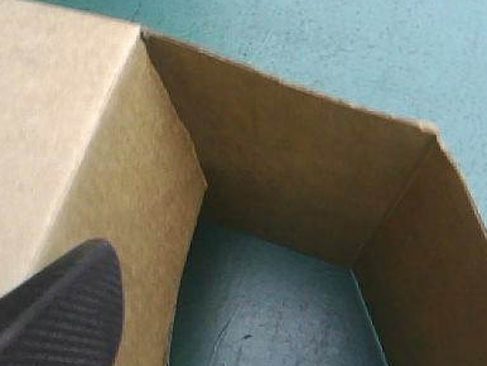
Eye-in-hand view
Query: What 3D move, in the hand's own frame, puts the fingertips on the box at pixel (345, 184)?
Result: 0.8 centimeters to the right, 4.7 centimeters down, 13.4 centimeters forward
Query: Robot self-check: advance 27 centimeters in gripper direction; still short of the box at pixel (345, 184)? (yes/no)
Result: No
